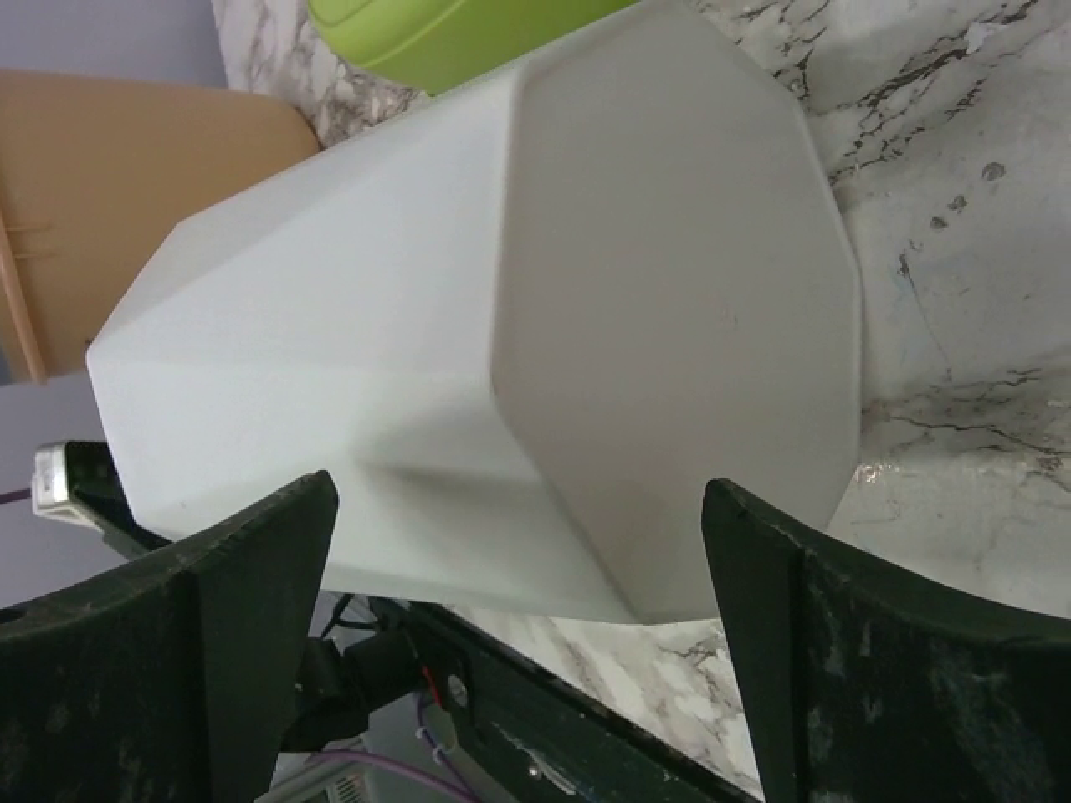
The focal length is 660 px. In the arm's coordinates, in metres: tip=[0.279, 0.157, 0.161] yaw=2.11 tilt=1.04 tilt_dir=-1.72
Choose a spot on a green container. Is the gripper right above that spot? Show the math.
Green container: pixel (432, 46)
Where the gripper would land: (515, 492)
Error right in the image: about -0.176 m
Error up in the image: about 0.133 m
Image right, in the arm's axes = (cos(yaw), sin(yaw)) = (cos(2.11), sin(2.11)) = (-0.513, 0.858)
Image up, in the arm's axes = (-sin(yaw), cos(yaw)) = (-0.858, -0.513)
Move = error right * image right + error up * image up = -0.176 * (-0.513, 0.858) + 0.133 * (-0.858, -0.513) = (-0.024, -0.219) m
Target = tip + move = (0.279, 0.157) + (-0.024, -0.219) = (0.255, -0.062) m
Length of the move = sqrt((-0.024)^2 + (-0.219)^2) = 0.220 m
Lined up (within 0.02 m)? 0.220 >= 0.02, so no
